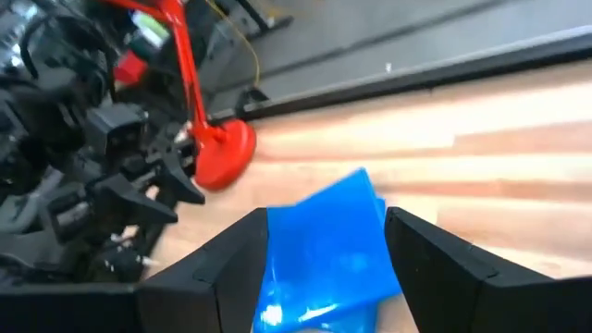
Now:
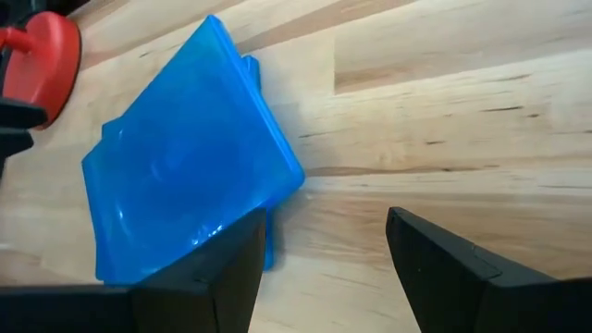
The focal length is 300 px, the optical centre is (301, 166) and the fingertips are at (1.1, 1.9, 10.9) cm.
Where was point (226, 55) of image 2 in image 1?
[371, 197]
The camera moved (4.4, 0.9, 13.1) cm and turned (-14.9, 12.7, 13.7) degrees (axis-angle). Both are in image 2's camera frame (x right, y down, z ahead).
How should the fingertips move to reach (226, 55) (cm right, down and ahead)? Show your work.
Match in image 1: (371, 197)
Lens distortion: small
Corrected for the turn = (371, 197) rotated by (14.9, -12.7, -13.7) degrees = (300, 110)
Shift in x = 300 − 226 = 74 px
Pixels from centre = 300 − 301 = -1 px
Depth = (focal length × move right − pixels from centre × move ahead) ÷ shift = (300 × 4.4 − (-1) × 13.1) ÷ 74 = (1320 − (-13.1)) ÷ 74 = 1333.1 ÷ 74 = 18.0 cm
Right of the camera = (x − centre x) × depth ÷ focal length = (226 − 301) × 18.0 ÷ 300 = -4.5 cm
Down from the camera = (y − centre y) × depth ÷ focal length = (55 − 166) × 18.0 ÷ 300 = -6.7 cm
From the fingertips = (right, down, depth) − fingertips = (-4.5, -6.7, 18.0) − (1.1, 1.9, 10.9) = (-5.6, -8.6, 7.1) cm
Would closing now pinch that exact spot? no
